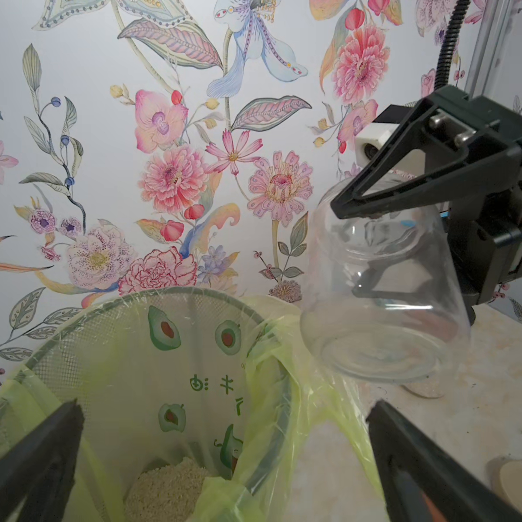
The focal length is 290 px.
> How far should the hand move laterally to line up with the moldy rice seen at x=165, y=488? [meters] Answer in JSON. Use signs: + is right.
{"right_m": -0.078}
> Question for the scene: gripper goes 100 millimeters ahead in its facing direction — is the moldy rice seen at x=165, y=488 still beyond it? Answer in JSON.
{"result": true}
